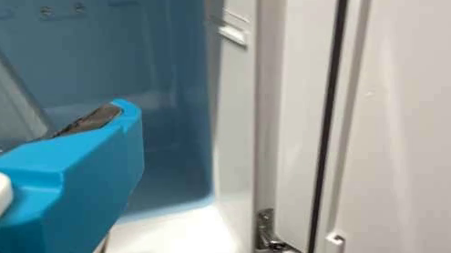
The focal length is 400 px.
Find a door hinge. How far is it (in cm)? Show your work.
Position in the image: (265, 239)
Edges: (271, 208), (271, 249)
Apparent size = 249 − 208 = 41 px
Actual size ≈ 2.7 cm
Distance from the camera = focal length × actual size ÷ apparent size = 400 × 2.7 ÷ 41 = 26.3 cm
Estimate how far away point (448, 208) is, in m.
0.172
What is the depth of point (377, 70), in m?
0.174
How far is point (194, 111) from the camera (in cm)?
35.6
